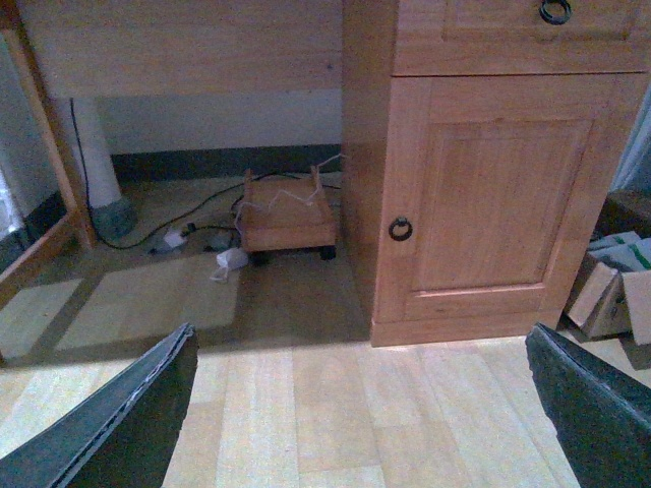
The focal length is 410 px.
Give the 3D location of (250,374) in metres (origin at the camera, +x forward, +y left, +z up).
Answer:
(0.802, 0.149, -0.249)

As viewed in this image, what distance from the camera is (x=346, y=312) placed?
96.2 cm

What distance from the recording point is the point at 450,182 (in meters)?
0.69

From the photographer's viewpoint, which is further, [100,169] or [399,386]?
[100,169]

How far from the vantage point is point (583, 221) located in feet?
2.49

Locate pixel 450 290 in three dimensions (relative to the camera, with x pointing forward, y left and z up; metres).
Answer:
(0.804, -0.246, -0.082)

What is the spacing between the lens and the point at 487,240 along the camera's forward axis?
75.8 centimetres

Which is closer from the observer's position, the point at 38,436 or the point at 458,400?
the point at 38,436

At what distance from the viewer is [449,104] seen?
62.0cm

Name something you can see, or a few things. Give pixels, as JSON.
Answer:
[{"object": "small wooden trolley", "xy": [288, 219]}]

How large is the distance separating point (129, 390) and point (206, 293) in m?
1.00

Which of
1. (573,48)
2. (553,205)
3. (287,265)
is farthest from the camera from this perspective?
(287,265)

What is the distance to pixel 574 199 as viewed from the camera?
733 millimetres

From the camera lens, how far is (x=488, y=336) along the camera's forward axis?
86.8 cm

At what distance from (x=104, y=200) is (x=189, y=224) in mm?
260

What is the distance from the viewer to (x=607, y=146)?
0.69 m

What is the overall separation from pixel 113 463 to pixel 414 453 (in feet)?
2.24

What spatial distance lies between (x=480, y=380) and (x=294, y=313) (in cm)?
42.8
